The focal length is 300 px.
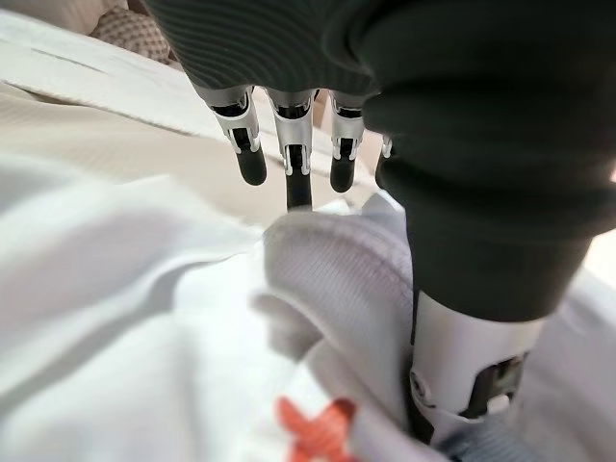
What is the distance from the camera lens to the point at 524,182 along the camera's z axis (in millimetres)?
53

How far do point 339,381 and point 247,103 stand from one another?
114 mm

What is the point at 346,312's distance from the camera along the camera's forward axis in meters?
0.107

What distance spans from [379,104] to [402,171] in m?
0.015

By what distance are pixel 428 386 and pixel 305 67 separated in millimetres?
94

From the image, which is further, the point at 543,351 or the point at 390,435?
the point at 543,351

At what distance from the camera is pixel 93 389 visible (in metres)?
0.130

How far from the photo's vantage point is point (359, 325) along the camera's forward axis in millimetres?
107

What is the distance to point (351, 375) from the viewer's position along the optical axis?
4.19 inches

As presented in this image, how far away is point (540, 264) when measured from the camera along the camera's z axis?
0.059 meters

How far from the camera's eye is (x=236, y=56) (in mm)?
77

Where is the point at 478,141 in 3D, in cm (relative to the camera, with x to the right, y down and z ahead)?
(2.8, -1.8, 5.1)

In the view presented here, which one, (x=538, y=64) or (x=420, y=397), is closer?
(x=538, y=64)

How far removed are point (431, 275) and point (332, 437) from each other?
0.068 m

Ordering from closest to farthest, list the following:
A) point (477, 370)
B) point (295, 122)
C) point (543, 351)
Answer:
point (477, 370), point (295, 122), point (543, 351)

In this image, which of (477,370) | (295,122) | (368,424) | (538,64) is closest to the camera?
(538,64)

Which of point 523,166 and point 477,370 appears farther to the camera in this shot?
point 477,370

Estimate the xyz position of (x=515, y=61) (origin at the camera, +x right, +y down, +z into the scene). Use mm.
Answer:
(29, -28, 44)

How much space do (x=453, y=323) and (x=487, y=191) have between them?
0.034 m

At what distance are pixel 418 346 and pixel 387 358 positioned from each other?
0.80 inches

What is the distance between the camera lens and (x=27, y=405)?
120 millimetres

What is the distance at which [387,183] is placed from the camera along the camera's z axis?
6.9cm

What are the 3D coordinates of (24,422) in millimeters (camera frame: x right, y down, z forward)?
(-114, 68, 116)
